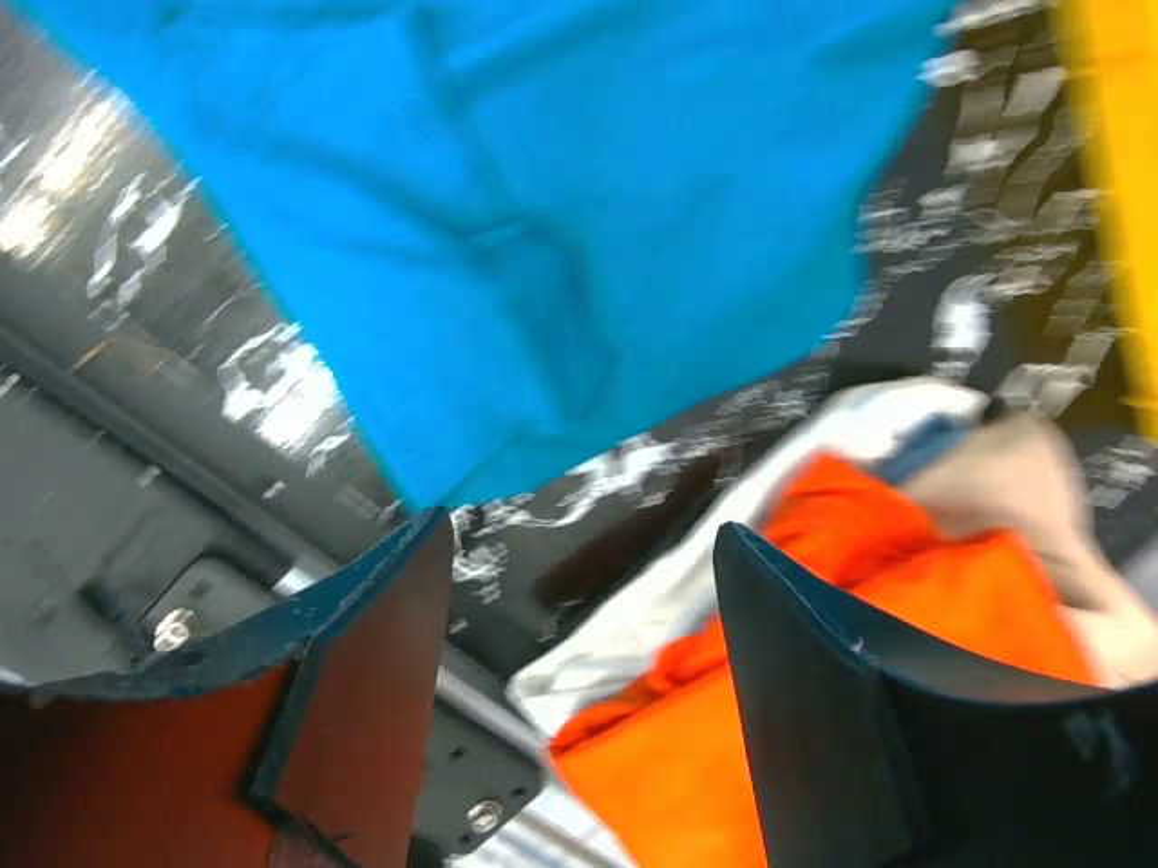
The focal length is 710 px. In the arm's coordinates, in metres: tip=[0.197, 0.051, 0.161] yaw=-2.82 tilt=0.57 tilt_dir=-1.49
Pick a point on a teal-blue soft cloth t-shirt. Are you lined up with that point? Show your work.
Teal-blue soft cloth t-shirt: pixel (549, 225)
Where the gripper would land: (528, 383)
Gap right in the image ≈ 0.010 m
Gap up in the image ≈ 0.060 m
Image right, in the arm's axes = (cos(yaw), sin(yaw)) = (cos(-2.82), sin(-2.82)) = (-0.949, -0.316)
Image up, in the arm's axes = (-sin(yaw), cos(yaw)) = (0.316, -0.949)
Move = gap right × image right + gap up × image up = 0.010 × (-0.949, -0.316) + 0.060 × (0.316, -0.949) = (0.009, -0.060) m
Target = tip + move = (0.197, 0.051) + (0.009, -0.060) = (0.206, -0.009) m
Length of the move = √(0.009² + (-0.060)²) = 0.061 m
Lined up (within 0.02 m)? 0.061 ≥ 0.02, so no
